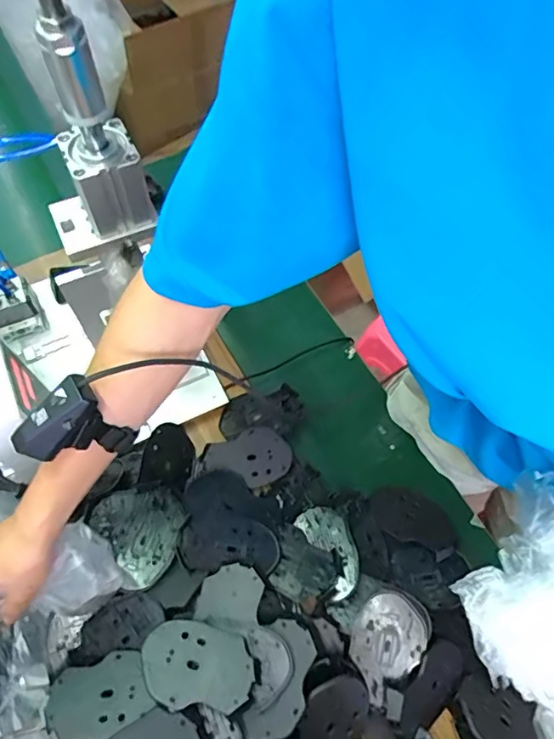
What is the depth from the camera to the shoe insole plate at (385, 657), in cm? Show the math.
Edge pixels: (424, 606), (364, 682)
True size across the view ≈ 10.5 cm
Size in pixels = √((424 - 364)² + (682 - 606)²) = 97 px
Focal length ≈ 520 px
Distance from the camera = focal length × true size / size in pixels = 520 × 10.5 / 97 = 56.3 cm
